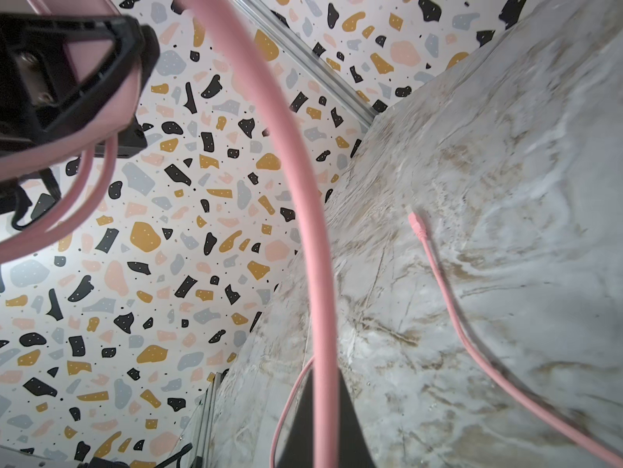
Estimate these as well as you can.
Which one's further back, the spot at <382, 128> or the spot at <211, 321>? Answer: The spot at <211, 321>
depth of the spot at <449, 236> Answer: Around 22.4 cm
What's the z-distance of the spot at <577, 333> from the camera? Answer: Around 11.9 cm
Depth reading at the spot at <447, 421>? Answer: Around 15.0 cm
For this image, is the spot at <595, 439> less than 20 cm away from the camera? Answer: Yes
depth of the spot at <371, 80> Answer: Around 59.7 cm
